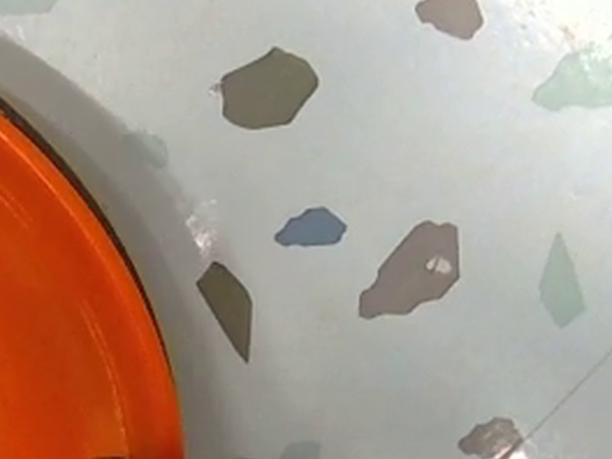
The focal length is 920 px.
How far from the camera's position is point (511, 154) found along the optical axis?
0.16m

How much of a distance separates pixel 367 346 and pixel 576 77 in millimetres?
54

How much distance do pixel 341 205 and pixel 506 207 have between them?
27 mm

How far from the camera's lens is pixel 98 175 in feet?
0.53

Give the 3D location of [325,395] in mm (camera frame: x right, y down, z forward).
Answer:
(4, 30, 165)

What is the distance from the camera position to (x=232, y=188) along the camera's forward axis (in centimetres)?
16.0

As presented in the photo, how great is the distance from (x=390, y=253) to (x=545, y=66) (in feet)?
0.12

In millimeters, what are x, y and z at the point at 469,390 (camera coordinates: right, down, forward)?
(29, 29, 164)

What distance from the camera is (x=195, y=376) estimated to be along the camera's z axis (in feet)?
0.55

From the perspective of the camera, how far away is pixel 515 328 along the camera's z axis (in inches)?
6.35

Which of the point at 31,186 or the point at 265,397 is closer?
the point at 31,186

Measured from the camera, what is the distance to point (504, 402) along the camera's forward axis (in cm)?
16.4

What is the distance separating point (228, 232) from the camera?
0.16 metres

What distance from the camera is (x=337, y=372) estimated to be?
0.540 feet

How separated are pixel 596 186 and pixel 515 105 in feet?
0.06

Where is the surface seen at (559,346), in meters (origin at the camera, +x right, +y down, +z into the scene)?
(0.043, 0.020, 0.161)

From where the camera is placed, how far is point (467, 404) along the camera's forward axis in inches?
6.46

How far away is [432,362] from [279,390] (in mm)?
28

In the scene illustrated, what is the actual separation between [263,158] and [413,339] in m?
0.04
